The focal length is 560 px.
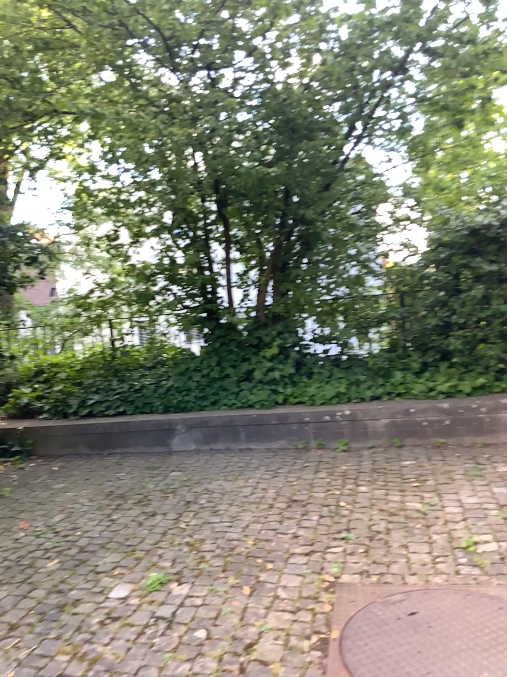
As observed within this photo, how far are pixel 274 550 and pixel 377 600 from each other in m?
0.70

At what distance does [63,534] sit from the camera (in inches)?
131

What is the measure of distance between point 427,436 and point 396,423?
29cm

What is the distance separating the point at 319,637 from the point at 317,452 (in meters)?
2.53

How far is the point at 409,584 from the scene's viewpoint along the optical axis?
2.53 metres

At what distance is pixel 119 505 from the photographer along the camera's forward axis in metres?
3.79

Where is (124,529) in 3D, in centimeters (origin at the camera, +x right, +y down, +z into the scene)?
(-78, 120, 338)

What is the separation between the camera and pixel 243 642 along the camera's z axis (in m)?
2.18

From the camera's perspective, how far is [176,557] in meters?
2.95

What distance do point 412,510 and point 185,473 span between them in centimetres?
180

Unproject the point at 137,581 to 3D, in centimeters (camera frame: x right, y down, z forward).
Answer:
(-56, 122, 271)

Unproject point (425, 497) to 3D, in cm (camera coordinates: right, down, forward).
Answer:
(109, 105, 351)

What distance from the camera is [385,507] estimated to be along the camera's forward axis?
3420 millimetres

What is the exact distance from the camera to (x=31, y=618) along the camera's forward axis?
7.95 feet

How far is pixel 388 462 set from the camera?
4246 mm

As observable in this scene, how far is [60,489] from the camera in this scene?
4.19 m
